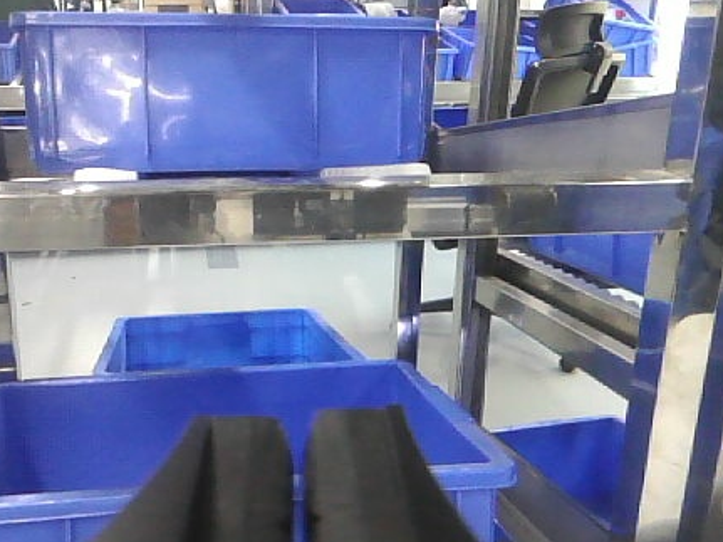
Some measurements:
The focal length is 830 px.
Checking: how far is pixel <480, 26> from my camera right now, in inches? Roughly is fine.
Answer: approximately 46 in
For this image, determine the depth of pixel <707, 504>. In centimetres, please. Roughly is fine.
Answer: approximately 73 cm
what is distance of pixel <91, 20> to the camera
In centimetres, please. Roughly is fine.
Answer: approximately 82 cm
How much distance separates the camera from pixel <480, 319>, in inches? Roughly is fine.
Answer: approximately 52 in
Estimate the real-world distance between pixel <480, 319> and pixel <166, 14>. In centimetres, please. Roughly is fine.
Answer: approximately 73 cm
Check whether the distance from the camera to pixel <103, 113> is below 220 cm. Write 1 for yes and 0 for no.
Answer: 1
